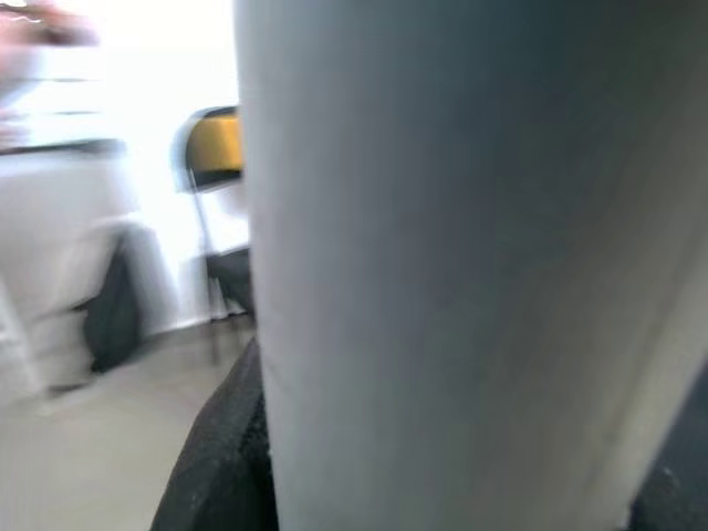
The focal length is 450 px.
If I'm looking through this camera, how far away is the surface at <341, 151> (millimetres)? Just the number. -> 49
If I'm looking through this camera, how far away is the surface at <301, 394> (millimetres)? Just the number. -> 63
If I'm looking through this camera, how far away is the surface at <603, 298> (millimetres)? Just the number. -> 51
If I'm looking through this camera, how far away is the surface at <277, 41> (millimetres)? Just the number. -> 48
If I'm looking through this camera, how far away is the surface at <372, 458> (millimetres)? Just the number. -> 63
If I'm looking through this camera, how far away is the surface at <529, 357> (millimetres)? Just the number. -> 54
